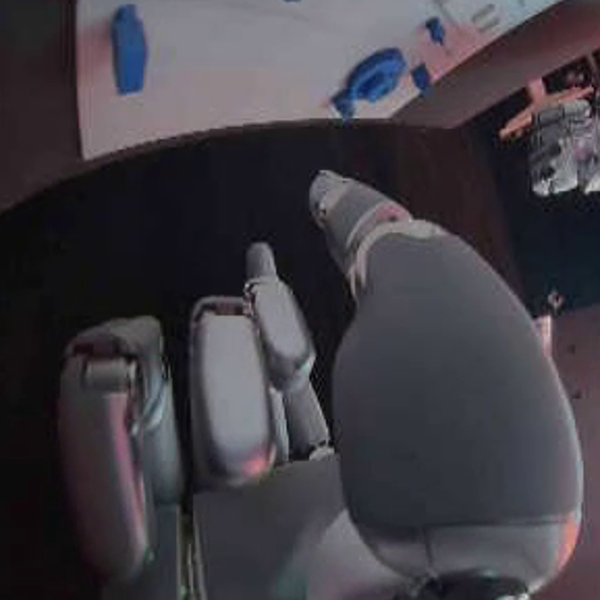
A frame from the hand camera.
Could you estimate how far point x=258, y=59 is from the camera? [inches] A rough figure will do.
Point x=258, y=59 sits about 6 in away.
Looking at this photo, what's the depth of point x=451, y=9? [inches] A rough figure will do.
Looks like 6 in.
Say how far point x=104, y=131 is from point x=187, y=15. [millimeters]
84 mm
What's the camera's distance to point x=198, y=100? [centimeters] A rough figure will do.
Maybe 17 cm.
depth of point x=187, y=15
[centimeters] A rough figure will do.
Roughly 10 cm from the viewpoint.
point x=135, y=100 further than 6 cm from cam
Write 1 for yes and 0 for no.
1
